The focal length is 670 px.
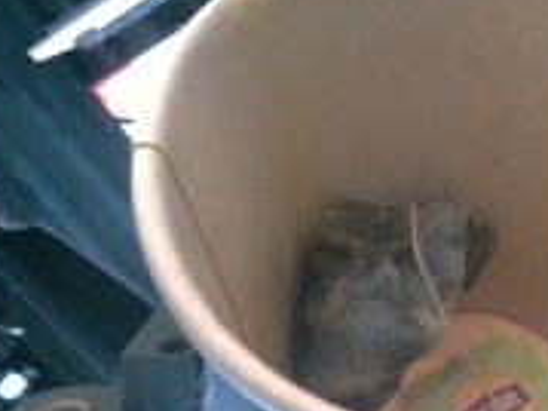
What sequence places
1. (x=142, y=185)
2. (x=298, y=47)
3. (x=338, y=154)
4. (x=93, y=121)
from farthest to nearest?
(x=93, y=121), (x=338, y=154), (x=298, y=47), (x=142, y=185)

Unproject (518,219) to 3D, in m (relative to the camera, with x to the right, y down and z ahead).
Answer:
(0.050, 0.003, 0.130)

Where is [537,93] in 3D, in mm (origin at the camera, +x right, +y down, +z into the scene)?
(42, -18, 101)

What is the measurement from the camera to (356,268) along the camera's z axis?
125 millimetres

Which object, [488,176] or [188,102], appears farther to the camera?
[488,176]

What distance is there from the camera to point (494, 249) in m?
0.140

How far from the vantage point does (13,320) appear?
1.297 m

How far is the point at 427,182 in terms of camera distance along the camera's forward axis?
12.8cm

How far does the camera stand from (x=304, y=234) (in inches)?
4.75

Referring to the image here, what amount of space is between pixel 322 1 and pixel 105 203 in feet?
7.650

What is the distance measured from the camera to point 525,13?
0.090 m

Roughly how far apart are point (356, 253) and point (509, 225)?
3.4cm

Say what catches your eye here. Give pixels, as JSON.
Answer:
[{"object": "wet tea bag", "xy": [378, 299]}]

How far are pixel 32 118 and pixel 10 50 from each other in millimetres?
208

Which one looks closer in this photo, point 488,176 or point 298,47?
point 298,47

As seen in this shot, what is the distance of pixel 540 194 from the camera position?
4.73 inches

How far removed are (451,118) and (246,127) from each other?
41 millimetres

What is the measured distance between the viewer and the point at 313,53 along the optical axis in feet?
0.306
